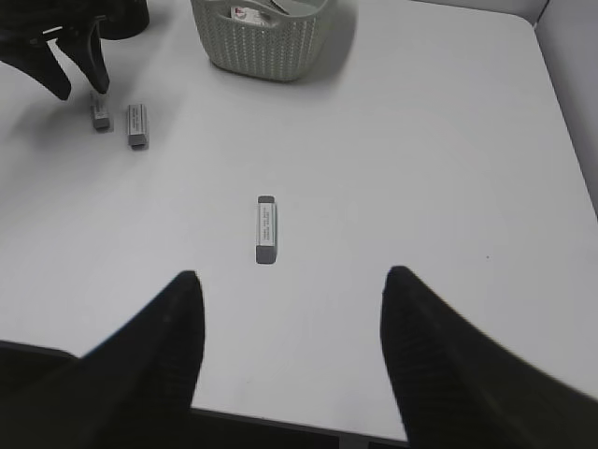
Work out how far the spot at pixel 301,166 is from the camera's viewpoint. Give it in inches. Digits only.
17.7

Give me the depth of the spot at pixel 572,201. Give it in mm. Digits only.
447

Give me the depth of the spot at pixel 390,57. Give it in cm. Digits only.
56.6

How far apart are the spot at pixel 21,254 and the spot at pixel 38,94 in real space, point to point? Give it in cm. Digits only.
19.8

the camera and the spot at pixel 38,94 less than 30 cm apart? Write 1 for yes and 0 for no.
0

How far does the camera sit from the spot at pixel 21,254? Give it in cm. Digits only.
37.2

